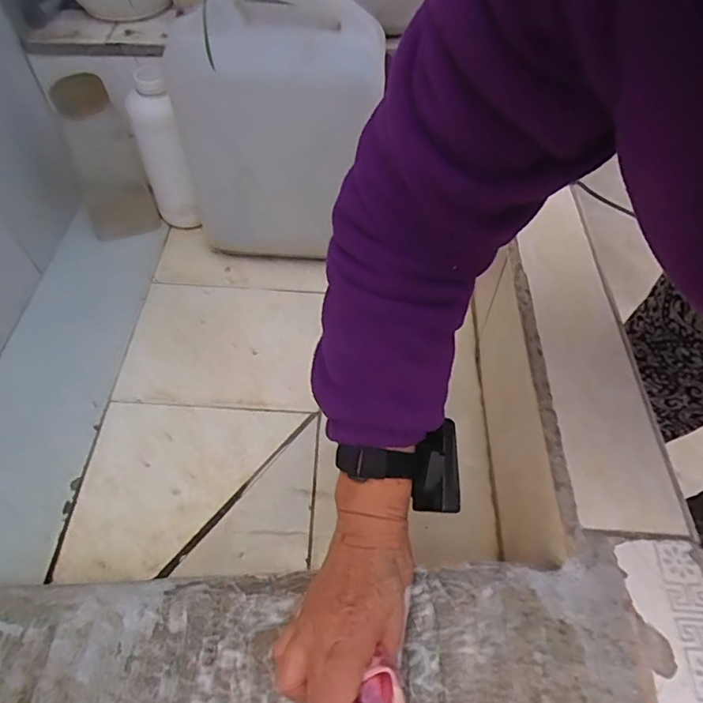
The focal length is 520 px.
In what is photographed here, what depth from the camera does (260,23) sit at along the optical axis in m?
0.553

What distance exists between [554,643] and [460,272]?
256mm

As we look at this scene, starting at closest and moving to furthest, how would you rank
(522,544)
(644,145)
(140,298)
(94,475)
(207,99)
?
(644,145), (522,544), (207,99), (94,475), (140,298)

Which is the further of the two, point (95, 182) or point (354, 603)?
point (95, 182)

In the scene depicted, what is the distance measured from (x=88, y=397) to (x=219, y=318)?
188 mm

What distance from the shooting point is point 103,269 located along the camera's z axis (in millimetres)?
733

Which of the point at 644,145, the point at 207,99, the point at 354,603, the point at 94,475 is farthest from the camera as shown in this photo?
the point at 94,475

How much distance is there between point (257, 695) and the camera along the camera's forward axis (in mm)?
364

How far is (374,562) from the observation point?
0.342 m

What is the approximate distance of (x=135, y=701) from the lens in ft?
1.247

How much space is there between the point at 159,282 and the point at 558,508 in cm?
59.5

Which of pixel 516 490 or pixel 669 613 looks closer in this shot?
pixel 669 613

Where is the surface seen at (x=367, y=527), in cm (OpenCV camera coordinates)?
(1.1, 12.0, 35.5)

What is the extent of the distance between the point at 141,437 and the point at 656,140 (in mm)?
571

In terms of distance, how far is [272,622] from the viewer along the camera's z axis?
392mm

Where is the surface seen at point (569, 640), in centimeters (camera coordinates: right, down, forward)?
(14.6, 19.3, 34.6)

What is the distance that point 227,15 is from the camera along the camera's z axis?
1.764 ft

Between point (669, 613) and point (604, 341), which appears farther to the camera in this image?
point (604, 341)

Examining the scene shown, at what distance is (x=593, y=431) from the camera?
417 millimetres

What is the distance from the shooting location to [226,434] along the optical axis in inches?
24.26

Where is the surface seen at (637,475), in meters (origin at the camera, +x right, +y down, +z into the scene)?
(0.217, 0.094, 0.394)

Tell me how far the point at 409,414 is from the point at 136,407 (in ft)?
1.320

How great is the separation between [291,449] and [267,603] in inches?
8.53
